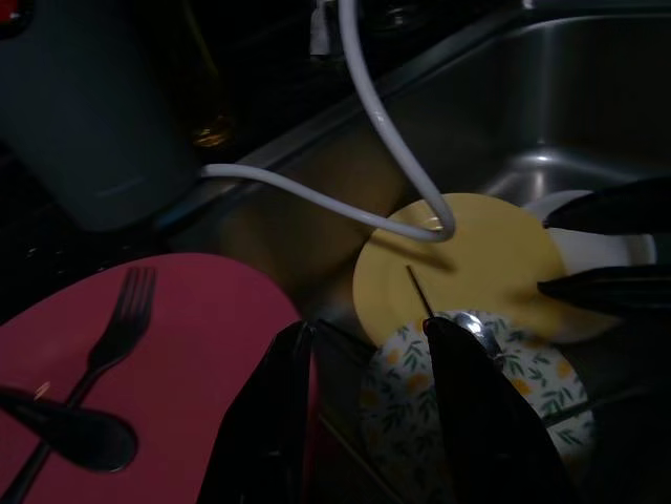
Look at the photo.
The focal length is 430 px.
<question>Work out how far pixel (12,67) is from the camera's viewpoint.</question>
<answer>23.3cm</answer>
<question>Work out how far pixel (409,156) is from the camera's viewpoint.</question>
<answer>27.9cm</answer>
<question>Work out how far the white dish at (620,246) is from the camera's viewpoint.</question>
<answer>39.3cm</answer>
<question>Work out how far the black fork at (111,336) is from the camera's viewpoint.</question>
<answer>21.0cm</answer>
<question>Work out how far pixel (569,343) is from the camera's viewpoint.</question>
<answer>37.1cm</answer>
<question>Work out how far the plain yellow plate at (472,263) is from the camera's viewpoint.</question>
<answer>43.6cm</answer>
